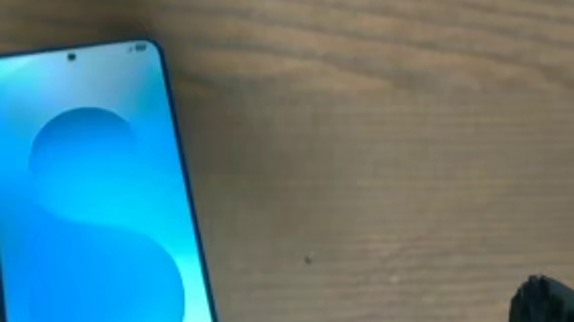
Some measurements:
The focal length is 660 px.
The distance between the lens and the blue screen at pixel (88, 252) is 24.2 cm.
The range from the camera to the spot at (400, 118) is 30.1 cm.
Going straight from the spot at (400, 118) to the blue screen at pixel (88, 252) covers 14.7 cm.
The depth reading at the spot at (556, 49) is 33.4 cm.
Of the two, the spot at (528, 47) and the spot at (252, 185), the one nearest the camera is the spot at (252, 185).
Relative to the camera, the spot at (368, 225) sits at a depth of 28.3 cm.
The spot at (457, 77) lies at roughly 31.4 cm from the camera.
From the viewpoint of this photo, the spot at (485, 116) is 31.3 cm away.
